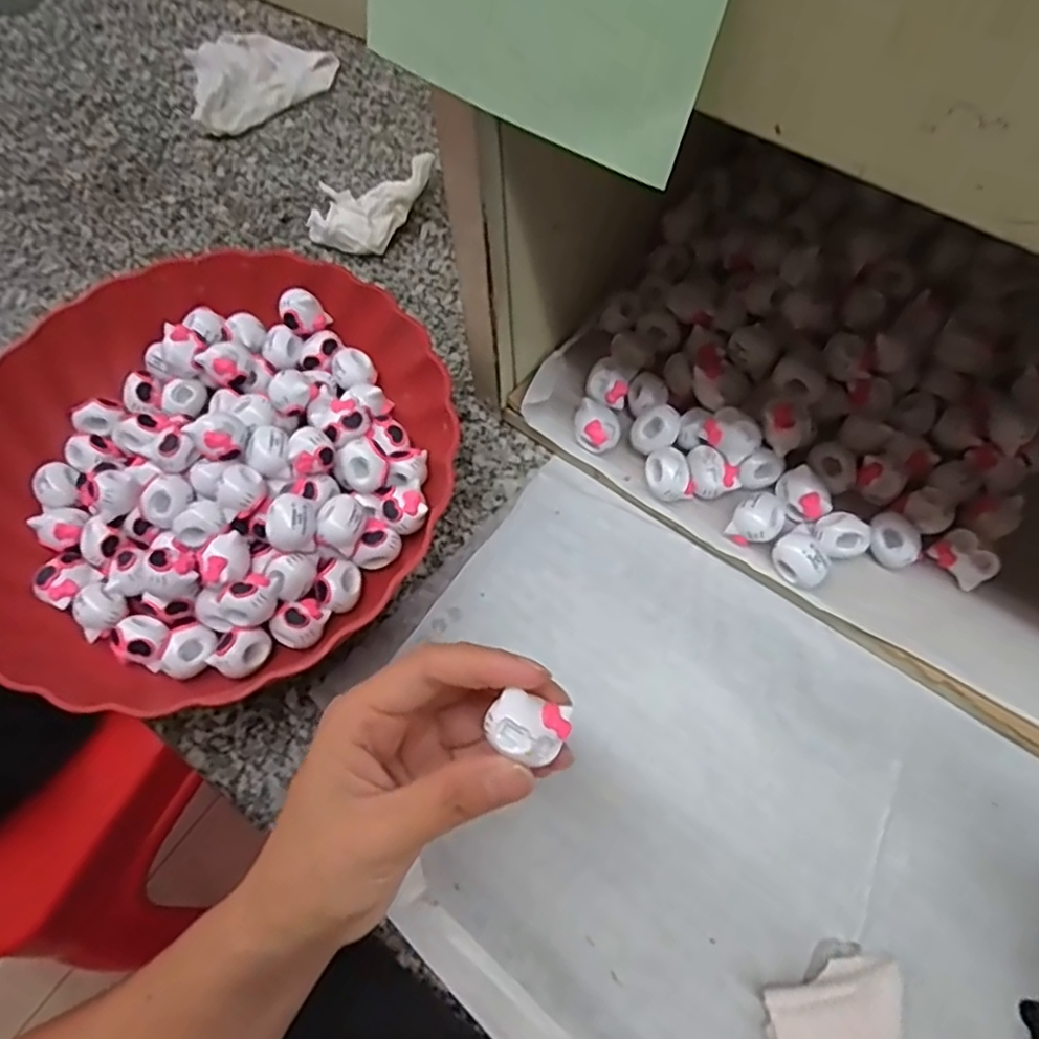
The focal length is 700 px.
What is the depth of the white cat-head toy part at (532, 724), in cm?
22.2
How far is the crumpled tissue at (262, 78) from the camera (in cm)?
52.2
